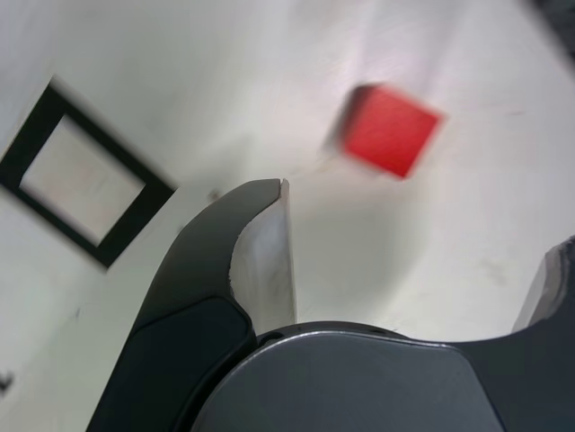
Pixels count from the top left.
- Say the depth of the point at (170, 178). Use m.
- about 0.246 m
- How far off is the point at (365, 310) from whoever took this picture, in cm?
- about 27.6 cm
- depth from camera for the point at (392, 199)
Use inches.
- about 9.5 in
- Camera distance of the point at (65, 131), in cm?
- about 23.9 cm
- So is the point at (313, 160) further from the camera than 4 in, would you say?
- yes
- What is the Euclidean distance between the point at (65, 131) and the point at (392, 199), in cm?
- about 23.0 cm
